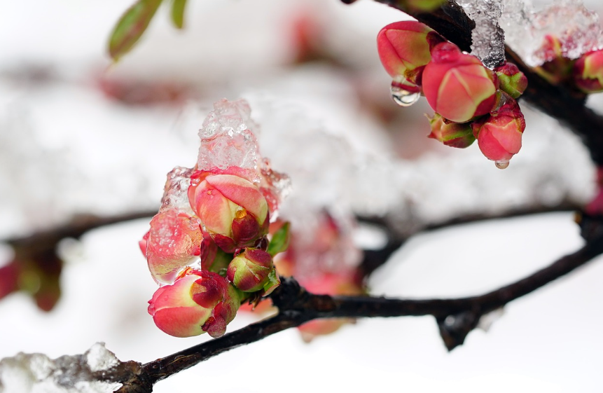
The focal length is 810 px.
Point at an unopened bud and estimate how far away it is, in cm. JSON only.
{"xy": [458, 84], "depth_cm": 11.6}
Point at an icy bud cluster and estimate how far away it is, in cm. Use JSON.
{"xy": [213, 228], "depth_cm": 12.5}
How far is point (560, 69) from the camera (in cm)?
14.7
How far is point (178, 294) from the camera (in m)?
0.120
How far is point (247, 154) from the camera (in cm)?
13.0
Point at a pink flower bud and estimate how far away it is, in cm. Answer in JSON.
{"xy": [195, 305], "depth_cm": 11.9}
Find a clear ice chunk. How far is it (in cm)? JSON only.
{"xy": [239, 150], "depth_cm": 13.0}
